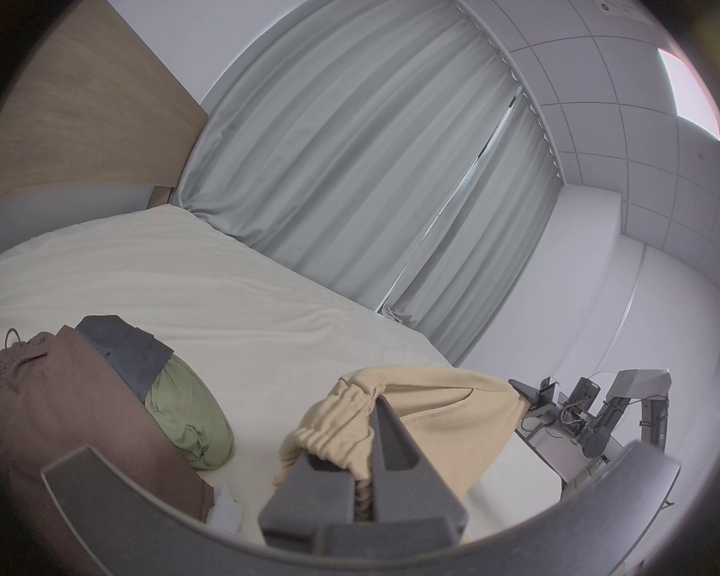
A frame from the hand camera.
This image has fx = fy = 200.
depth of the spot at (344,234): 45 inches
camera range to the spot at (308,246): 43 inches
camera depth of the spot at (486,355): 72 inches
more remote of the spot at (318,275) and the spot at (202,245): the spot at (318,275)
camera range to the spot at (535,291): 66 inches
